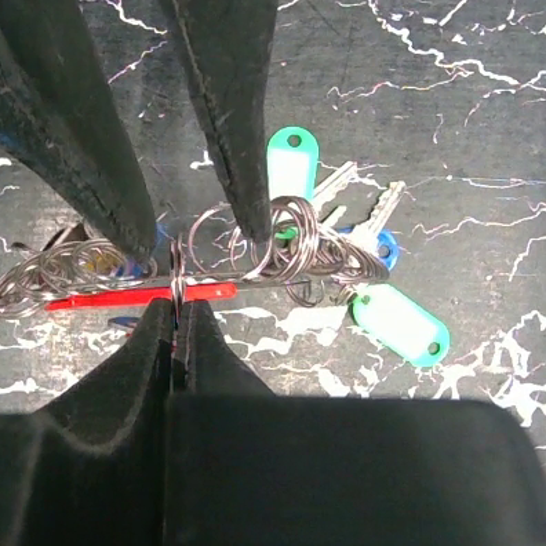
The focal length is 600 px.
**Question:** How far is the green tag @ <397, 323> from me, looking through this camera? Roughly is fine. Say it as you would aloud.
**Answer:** Ten inches

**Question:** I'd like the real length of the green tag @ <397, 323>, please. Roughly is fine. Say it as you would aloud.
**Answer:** Two inches

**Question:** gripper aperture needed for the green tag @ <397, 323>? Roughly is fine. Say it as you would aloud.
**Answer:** One inch

